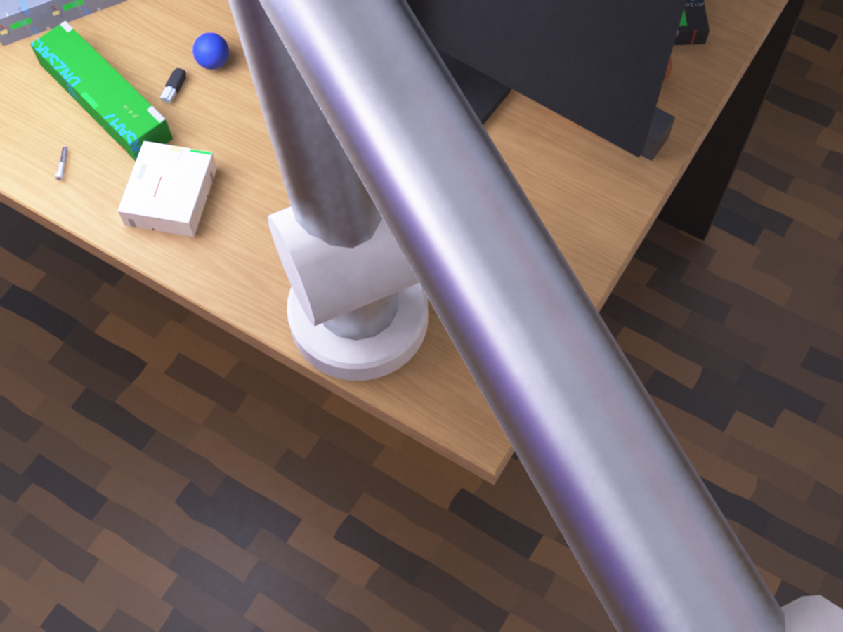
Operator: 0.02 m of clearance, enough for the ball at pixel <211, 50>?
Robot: no
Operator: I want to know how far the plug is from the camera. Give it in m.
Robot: About 1.23 m.
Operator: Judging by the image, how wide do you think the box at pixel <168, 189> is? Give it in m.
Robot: 0.08 m
